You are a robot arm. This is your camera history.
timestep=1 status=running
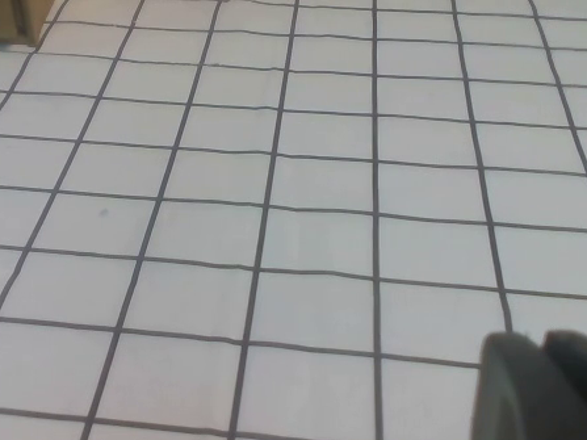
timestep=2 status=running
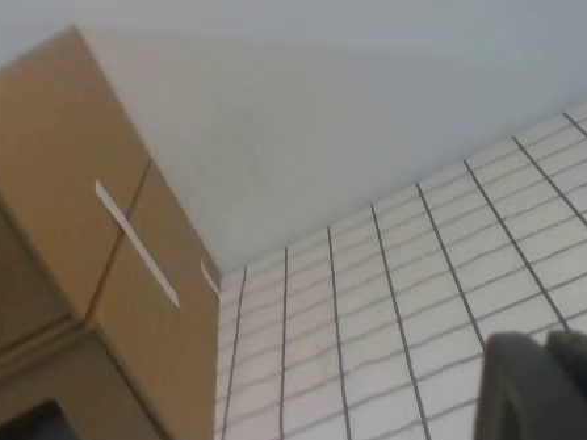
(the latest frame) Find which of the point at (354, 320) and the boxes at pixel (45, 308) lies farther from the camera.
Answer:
the point at (354, 320)
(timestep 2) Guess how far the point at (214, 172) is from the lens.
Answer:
74.8 centimeters
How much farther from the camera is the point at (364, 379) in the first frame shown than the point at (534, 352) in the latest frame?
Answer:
16.9 centimeters
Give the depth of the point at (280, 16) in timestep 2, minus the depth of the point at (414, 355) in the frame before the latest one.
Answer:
40.7 centimeters
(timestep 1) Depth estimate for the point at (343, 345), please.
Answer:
28.7 centimeters
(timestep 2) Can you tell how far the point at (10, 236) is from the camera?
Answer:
41.5 centimeters
